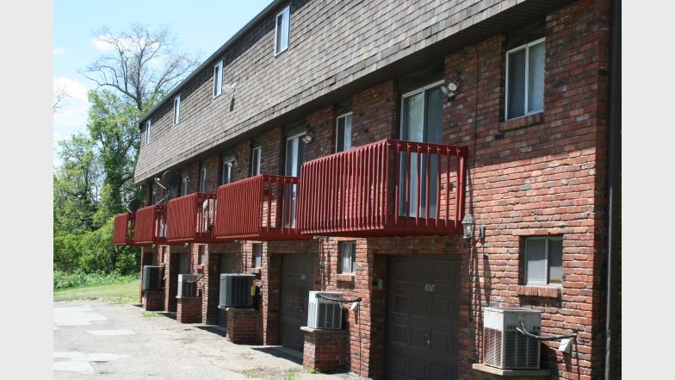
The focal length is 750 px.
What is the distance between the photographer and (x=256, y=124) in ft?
55.7

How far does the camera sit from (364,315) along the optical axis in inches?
490

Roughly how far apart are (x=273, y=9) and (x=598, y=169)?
1071 centimetres

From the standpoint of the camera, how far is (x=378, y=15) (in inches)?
468

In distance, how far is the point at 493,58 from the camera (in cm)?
965

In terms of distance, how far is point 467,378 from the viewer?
954 centimetres

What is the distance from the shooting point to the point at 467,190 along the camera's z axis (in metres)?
9.97

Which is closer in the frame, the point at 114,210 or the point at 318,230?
the point at 318,230

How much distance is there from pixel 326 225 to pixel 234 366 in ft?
13.3

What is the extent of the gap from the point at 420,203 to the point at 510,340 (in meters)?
2.62

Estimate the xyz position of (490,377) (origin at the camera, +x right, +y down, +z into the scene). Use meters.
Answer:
(1.79, 2.20, 8.74)

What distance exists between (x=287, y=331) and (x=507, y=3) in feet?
32.8

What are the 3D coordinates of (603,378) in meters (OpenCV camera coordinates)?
(2.73, 1.94, 7.69)

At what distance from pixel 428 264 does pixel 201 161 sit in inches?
539

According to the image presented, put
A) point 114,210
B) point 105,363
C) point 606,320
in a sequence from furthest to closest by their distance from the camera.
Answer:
point 114,210 → point 105,363 → point 606,320

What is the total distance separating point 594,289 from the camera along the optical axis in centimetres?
778

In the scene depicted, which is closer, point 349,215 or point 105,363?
point 349,215

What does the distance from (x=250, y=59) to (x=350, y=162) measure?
336 inches

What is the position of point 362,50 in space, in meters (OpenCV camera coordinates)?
(0.42, -2.29, 12.27)

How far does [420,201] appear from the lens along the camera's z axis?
1027 cm

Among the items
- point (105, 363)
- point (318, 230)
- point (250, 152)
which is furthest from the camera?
point (250, 152)

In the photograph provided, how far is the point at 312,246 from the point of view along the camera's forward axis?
14781mm

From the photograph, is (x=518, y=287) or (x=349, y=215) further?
(x=349, y=215)
